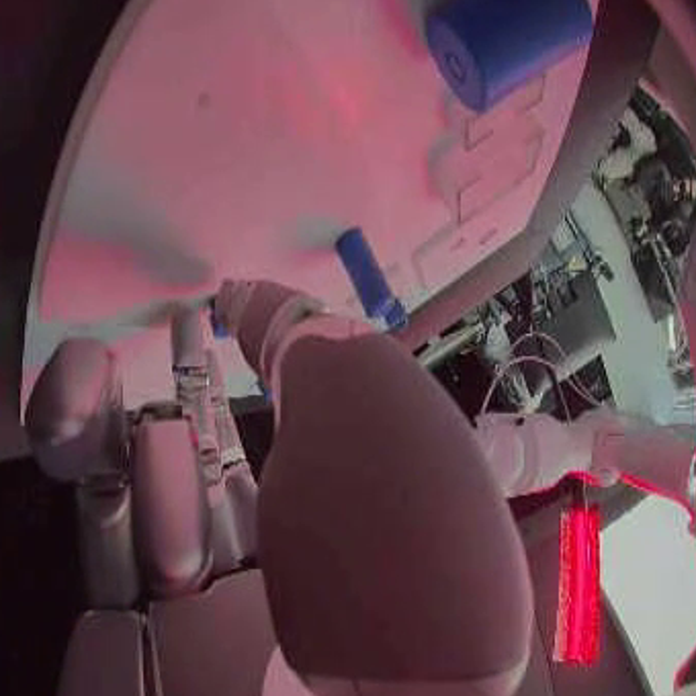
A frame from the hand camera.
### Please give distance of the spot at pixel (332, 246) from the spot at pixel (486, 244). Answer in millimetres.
roughly 223 millimetres

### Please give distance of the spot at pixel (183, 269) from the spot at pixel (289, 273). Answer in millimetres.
roughly 61 millimetres

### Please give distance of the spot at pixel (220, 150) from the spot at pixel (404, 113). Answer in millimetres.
roughly 79 millimetres

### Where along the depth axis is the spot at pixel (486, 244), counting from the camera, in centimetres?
roughly 29.6 centimetres

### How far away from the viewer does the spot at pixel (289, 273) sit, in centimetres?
roughly 15.0 centimetres

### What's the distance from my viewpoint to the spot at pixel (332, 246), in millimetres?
roughly 155 millimetres

